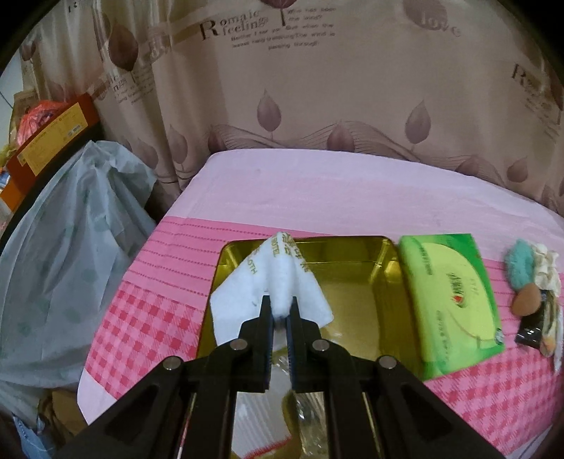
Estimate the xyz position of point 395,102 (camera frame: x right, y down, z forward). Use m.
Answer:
(0.203, -0.245, 0.275)

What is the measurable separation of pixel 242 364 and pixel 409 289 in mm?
150

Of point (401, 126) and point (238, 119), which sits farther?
point (238, 119)

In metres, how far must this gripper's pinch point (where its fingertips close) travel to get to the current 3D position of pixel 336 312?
0.102

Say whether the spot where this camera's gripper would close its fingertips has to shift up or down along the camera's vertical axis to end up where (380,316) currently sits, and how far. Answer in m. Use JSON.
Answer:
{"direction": "down", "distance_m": 0.039}

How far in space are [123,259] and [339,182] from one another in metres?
0.637

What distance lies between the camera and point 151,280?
258 mm

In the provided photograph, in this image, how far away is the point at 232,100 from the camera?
362mm

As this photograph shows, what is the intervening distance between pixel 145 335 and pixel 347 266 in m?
0.254

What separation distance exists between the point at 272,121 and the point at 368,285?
35.2 centimetres

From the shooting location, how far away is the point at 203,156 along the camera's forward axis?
1.498 feet

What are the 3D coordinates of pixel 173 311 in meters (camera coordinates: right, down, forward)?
(-0.125, 0.080, 0.228)

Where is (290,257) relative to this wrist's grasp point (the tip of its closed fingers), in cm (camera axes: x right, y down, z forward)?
(0.7, -2.7, -1.3)

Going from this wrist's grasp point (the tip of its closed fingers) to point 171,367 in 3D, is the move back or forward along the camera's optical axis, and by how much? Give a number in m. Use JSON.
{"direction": "back", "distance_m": 0.071}

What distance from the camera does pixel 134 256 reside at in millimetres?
617

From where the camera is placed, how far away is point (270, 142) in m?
0.427

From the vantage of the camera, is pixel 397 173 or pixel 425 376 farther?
pixel 397 173

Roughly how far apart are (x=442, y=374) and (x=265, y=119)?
469 mm

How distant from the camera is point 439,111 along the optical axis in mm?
248

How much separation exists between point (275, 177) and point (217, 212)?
0.114 m

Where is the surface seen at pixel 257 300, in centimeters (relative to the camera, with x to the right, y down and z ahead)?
(-1.2, 3.3, 12.2)

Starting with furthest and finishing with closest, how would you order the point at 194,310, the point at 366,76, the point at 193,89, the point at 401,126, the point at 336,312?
1. the point at 193,89
2. the point at 401,126
3. the point at 366,76
4. the point at 194,310
5. the point at 336,312

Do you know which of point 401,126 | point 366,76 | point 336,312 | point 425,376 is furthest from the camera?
point 401,126

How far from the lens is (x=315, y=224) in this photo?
28.2cm

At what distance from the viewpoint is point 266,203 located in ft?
1.046

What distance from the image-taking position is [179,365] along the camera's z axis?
6.1cm

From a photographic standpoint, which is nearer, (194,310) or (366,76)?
(194,310)
